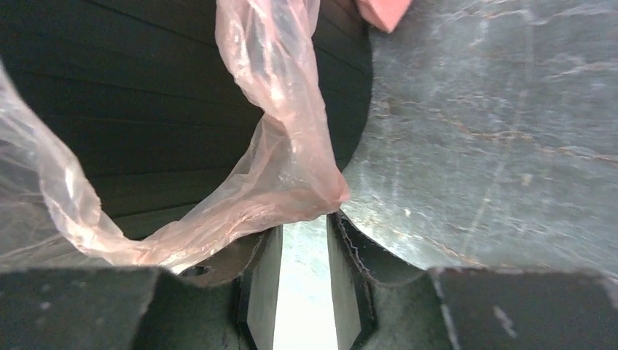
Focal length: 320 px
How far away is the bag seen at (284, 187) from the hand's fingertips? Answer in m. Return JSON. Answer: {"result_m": 0.037}
